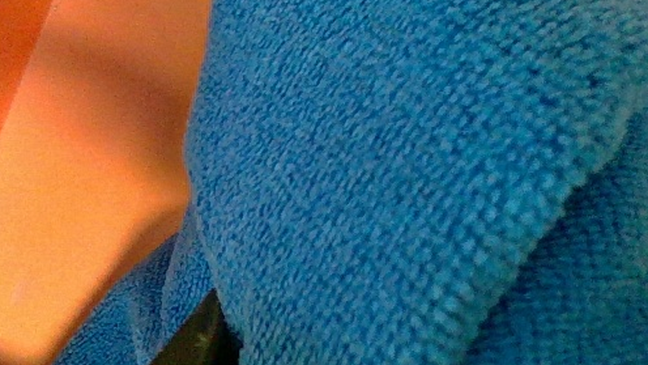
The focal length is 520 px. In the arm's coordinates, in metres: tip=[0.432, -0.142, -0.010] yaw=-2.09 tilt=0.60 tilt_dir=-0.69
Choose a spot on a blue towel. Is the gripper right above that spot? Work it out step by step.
Blue towel: at (404, 166)
Going straight down, the gripper lands at: (301, 303)
Offset right in the image ≈ 0.005 m
Offset up in the image ≈ 0.022 m
Image right, in the arm's axes = (cos(yaw), sin(yaw)) = (cos(-2.09), sin(-2.09)) = (-0.496, -0.868)
Image up, in the arm's axes = (-sin(yaw), cos(yaw)) = (0.868, -0.496)
Move = offset right * image right + offset up * image up = 0.005 * (-0.496, -0.868) + 0.022 * (0.868, -0.496) = (0.017, -0.015) m
Target = tip + move = (0.432, -0.142) + (0.017, -0.015) = (0.449, -0.157) m
Distance to move = sqrt(0.017^2 + (-0.015)^2) = 0.023 m
Lined up (within 0.02 m)? 0.023 >= 0.02, so no
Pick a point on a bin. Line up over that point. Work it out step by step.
Bin: at (0, 127)
Going straight down, the gripper lands at: (301, 303)
Offset right in the image ≈ -0.087 m
Offset up in the image ≈ 0.046 m
Image right, in the arm's axes = (cos(yaw), sin(yaw)) = (cos(-2.09), sin(-2.09)) = (-0.496, -0.868)
Image up, in the arm's axes = (-sin(yaw), cos(yaw)) = (0.868, -0.496)
Move = offset right * image right + offset up * image up = -0.087 * (-0.496, -0.868) + 0.046 * (0.868, -0.496) = (0.083, 0.053) m
Target = tip + move = (0.432, -0.142) + (0.083, 0.053) = (0.515, -0.089) m
Distance to move = sqrt(0.083^2 + 0.053^2) = 0.098 m
Already lined up (within 0.02 m)? 0.098 >= 0.02, so no
